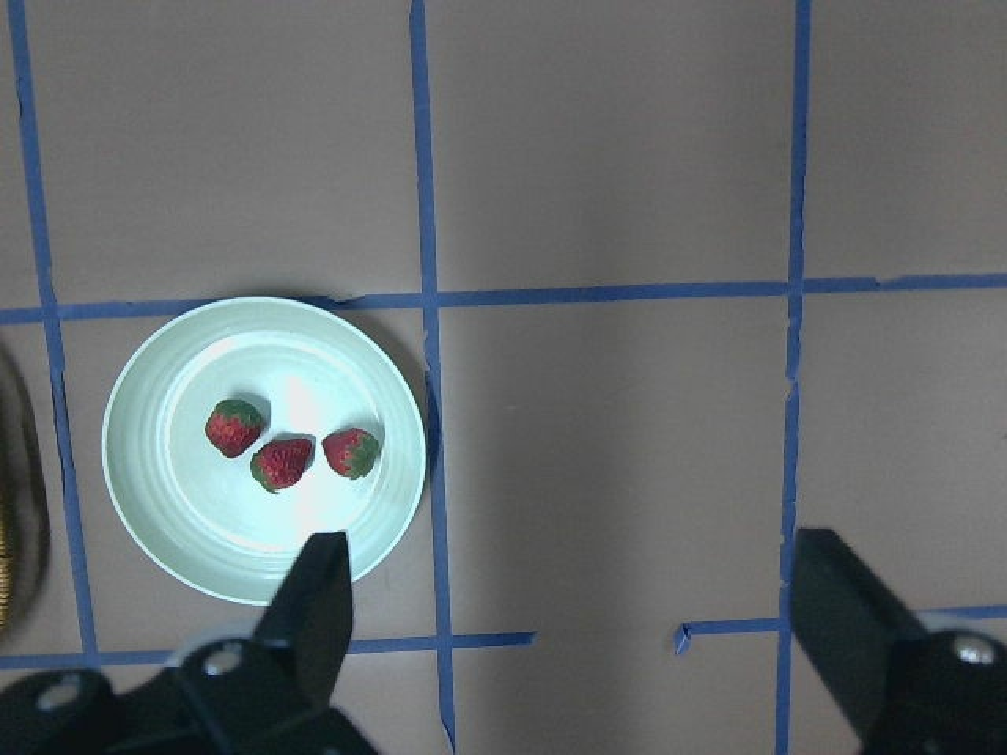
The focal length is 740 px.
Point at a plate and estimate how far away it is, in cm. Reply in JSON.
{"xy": [188, 519], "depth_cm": 47.4}
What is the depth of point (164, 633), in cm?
49.4
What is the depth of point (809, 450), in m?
0.496
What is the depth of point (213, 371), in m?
0.462
